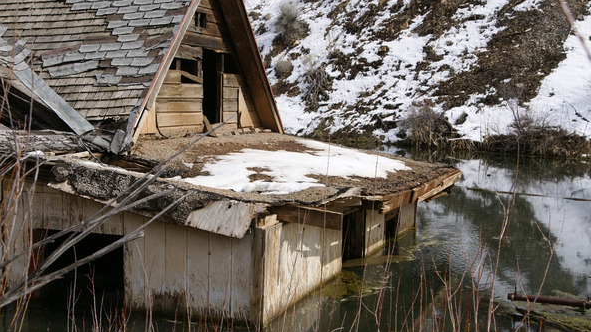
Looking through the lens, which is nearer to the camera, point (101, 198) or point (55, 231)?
point (101, 198)

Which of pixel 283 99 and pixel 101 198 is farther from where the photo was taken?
pixel 283 99

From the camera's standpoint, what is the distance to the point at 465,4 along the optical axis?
28.4 m

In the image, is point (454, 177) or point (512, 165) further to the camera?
point (512, 165)

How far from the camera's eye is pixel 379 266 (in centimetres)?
916

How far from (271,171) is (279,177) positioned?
0.30 meters

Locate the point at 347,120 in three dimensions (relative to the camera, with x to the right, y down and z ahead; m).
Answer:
(1.96, -1.72, 24.15)

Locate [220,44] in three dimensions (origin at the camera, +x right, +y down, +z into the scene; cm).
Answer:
(-116, -188, 989)

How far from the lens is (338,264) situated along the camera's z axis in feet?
27.5

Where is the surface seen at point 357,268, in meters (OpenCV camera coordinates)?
(0.86, 1.42, 8.98)

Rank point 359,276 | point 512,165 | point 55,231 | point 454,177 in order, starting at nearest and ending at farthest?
point 55,231 → point 359,276 → point 454,177 → point 512,165

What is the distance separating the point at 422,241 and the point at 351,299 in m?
3.19

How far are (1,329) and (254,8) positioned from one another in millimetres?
28109

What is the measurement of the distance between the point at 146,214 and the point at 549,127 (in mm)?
17029

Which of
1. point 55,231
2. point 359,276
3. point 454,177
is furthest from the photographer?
point 454,177

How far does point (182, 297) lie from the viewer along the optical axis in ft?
20.9

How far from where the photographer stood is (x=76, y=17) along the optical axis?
8.90 meters

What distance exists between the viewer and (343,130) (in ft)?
77.2

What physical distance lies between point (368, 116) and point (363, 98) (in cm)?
150

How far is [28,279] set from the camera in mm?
2050

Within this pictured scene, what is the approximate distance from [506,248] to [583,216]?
2685mm

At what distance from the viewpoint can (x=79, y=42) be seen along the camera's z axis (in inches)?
335

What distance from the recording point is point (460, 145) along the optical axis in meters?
20.5
